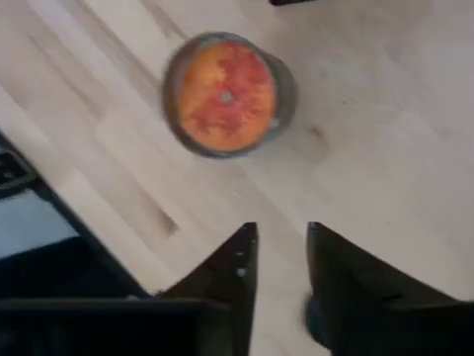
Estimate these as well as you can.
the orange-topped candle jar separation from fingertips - 0.12 metres.
